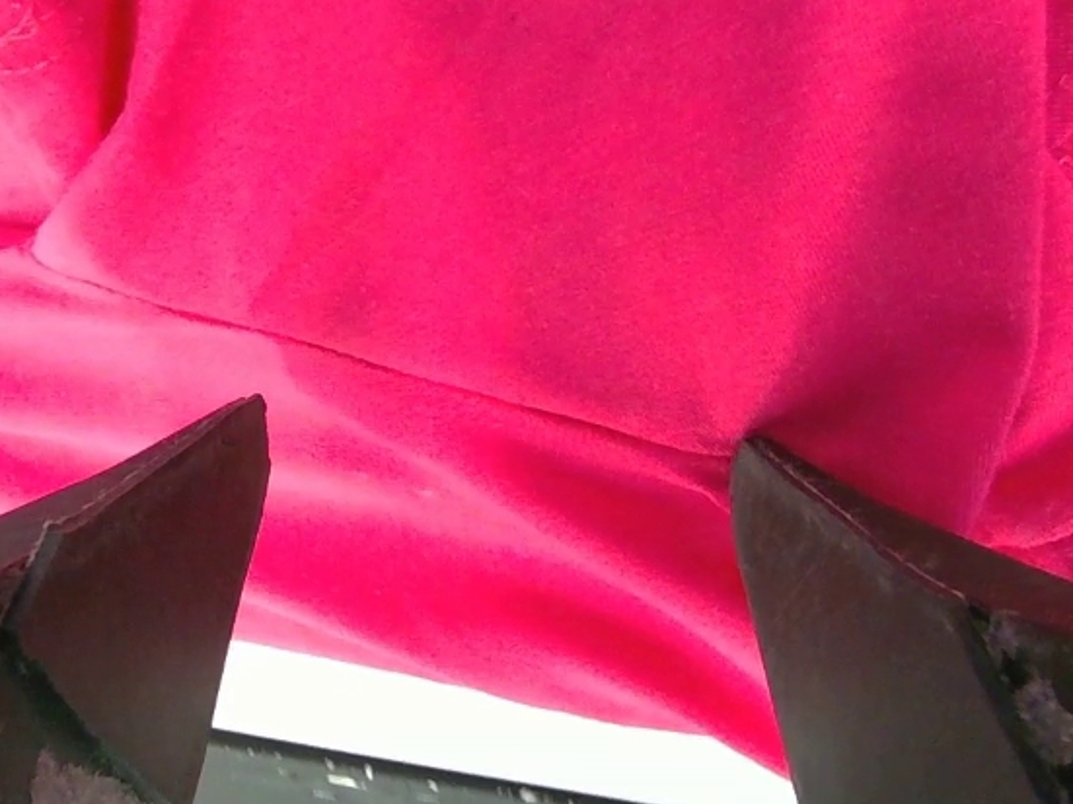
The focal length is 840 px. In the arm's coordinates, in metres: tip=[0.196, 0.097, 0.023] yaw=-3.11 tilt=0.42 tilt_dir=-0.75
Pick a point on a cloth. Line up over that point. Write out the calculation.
Cloth: at (554, 176)
Going straight down, the gripper lands at: (491, 445)
Offset right in the image ≈ 0.008 m
Offset up in the image ≈ 0.048 m
Image right, in the arm's axes = (cos(yaw), sin(yaw)) = (cos(-3.11), sin(-3.11)) = (-1.000, -0.032)
Image up, in the arm's axes = (-sin(yaw), cos(yaw)) = (0.032, -1.000)
Move = offset right × image right + offset up × image up = 0.008 × (-1.000, -0.032) + 0.048 × (0.032, -1.000) = (-0.006, -0.048) m
Target = tip + move = (0.196, 0.097) + (-0.006, -0.048) = (0.190, 0.049) m
Distance to move = √((-0.006)² + (-0.048)²) = 0.048 m
Already lined up (within 0.02 m)? 0.048 ≥ 0.02, so no
